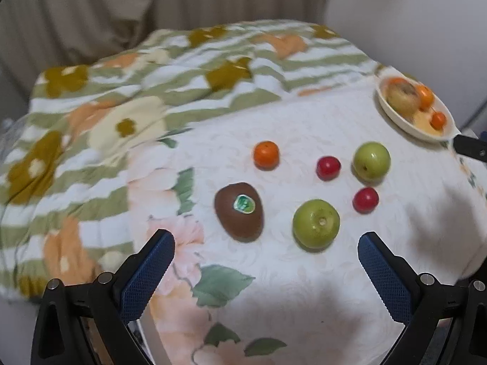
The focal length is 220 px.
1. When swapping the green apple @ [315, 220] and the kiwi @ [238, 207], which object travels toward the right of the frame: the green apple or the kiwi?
the kiwi
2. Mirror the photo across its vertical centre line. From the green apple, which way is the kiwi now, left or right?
right
